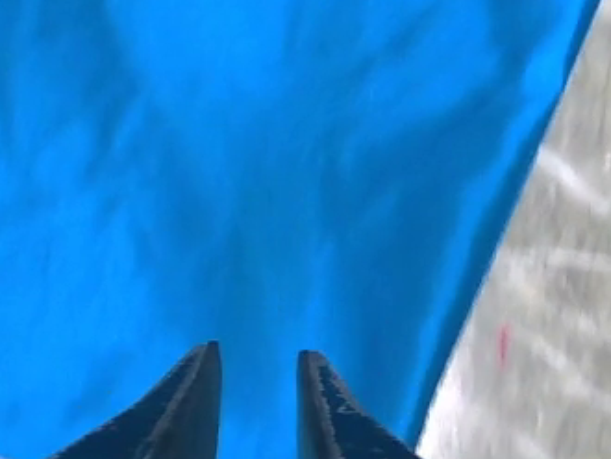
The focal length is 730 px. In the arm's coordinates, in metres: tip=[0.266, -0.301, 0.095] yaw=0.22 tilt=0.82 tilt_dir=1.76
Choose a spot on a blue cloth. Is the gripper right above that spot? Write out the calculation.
Blue cloth: pixel (63, 108)
Going straight down, the gripper lands at: (261, 321)
Gap right in the image: about -0.061 m
Gap up in the image: about 0.065 m
Image right, in the arm's axes = (cos(yaw), sin(yaw)) = (cos(0.22), sin(0.22)) = (0.976, 0.218)
Image up, in the arm's axes = (-sin(yaw), cos(yaw)) = (-0.218, 0.976)
Move = gap right * image right + gap up * image up = -0.061 * (0.976, 0.218) + 0.065 * (-0.218, 0.976) = (-0.074, 0.050) m
Goal = tip + move = (0.266, -0.301) + (-0.074, 0.050) = (0.192, -0.251) m
Distance to move = sqrt((-0.074)^2 + 0.050^2) = 0.089 m
Lined up (within 0.02 m)? 0.089 >= 0.02, so no
